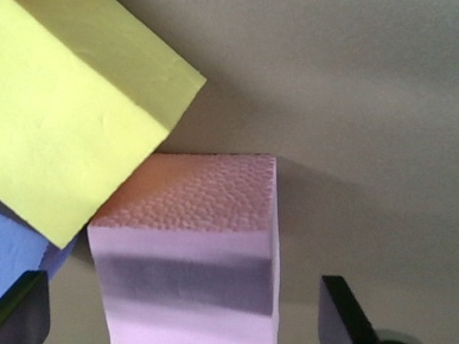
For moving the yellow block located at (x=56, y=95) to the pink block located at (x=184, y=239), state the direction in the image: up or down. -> down
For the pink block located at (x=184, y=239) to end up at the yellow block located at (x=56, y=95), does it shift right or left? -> left
